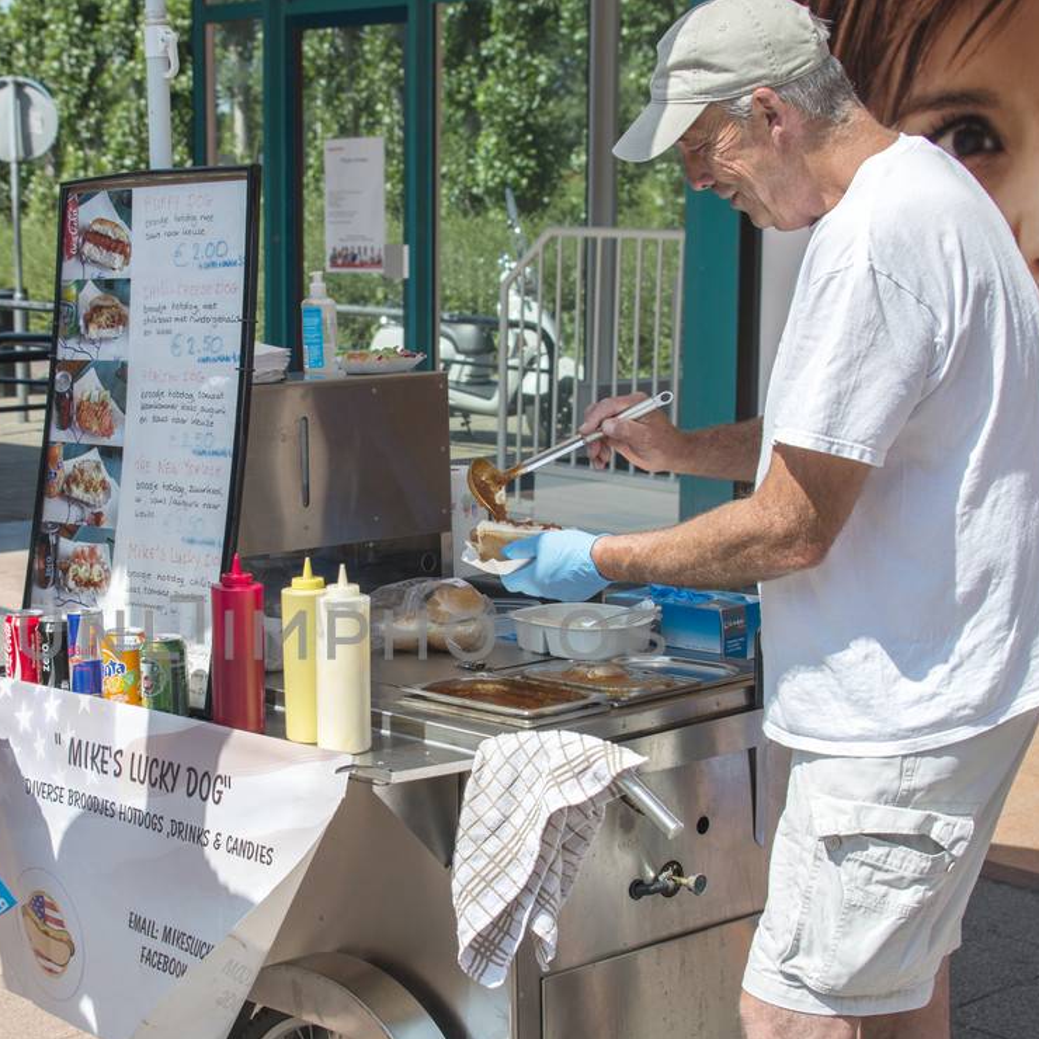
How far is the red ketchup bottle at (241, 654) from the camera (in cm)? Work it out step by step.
Opposite edges: (237, 555), (235, 729)
Actual span ≈ 26.8 cm
Span in the image = sqrt((237 - 235)^2 + (729 - 555)^2) = 174 px
Focal length ≈ 2060 px
Depth = focal length * actual span / span in the image = 2060 * 26.8 / 174 = 317.3 cm
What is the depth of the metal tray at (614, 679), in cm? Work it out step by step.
Opposite edges: (528, 676), (696, 676)
Actual span ≈ 25.7 cm
Span in the image = 696 - 528 = 168 px
Depth = focal length * actual span / span in the image = 2060 * 25.7 / 168 = 315.1 cm
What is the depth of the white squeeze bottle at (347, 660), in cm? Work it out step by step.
Opposite edges: (343, 566), (343, 754)
Actual span ≈ 27.0 cm
Span in the image = 754 - 566 = 188 px
Depth = focal length * actual span / span in the image = 2060 * 27.0 / 188 = 295.9 cm
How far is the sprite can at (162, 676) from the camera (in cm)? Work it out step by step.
Opposite edges: (164, 635), (167, 713)
Actual span ≈ 12.6 cm
Span in the image = sqrt((167 - 164)^2 + (713 - 635)^2) = 78 px
Depth = focal length * actual span / span in the image = 2060 * 12.6 / 78 = 332.8 cm
